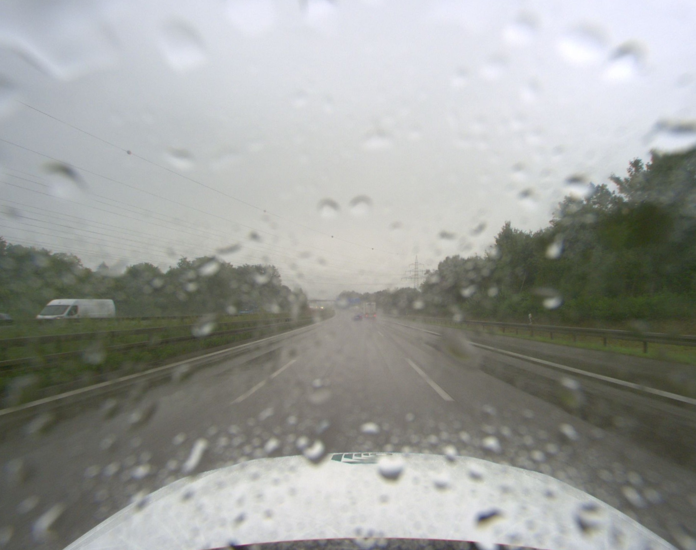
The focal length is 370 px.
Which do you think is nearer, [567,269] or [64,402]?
[64,402]

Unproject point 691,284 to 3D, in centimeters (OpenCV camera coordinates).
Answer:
(1705, 53, 1808)

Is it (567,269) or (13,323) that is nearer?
(13,323)

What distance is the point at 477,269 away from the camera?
51940mm

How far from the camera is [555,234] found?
4419 cm

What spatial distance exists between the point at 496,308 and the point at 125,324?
109 feet

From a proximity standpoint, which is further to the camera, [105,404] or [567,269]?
[567,269]

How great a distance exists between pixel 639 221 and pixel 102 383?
25461mm

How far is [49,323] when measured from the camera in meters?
11.5

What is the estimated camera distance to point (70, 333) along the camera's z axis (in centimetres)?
986

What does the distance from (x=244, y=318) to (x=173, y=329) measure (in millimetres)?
13102

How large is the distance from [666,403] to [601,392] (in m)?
1.01

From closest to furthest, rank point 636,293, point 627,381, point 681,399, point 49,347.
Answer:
point 681,399 → point 627,381 → point 49,347 → point 636,293

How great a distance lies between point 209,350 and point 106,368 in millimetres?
6409

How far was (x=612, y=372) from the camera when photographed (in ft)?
27.6

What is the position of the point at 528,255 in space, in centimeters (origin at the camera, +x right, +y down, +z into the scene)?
(1858, -185, 3815)

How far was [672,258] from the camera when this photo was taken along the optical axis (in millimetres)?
19489

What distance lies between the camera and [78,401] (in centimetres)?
875

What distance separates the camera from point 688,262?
63.0 ft

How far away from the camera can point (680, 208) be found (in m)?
21.2

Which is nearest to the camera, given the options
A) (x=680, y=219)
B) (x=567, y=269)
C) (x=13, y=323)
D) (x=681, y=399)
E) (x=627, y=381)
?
(x=681, y=399)

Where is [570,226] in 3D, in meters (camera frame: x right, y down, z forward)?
(25.55, -5.34, 42.78)

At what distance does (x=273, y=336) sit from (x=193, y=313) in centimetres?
598
